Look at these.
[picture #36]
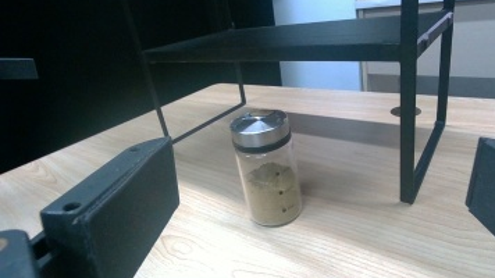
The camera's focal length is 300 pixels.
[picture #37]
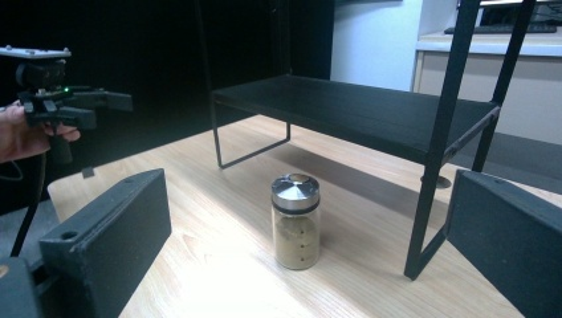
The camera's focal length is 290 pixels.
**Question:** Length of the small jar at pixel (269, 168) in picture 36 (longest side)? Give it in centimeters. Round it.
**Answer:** 15

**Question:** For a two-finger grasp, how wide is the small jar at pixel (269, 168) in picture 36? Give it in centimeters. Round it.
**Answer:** 7

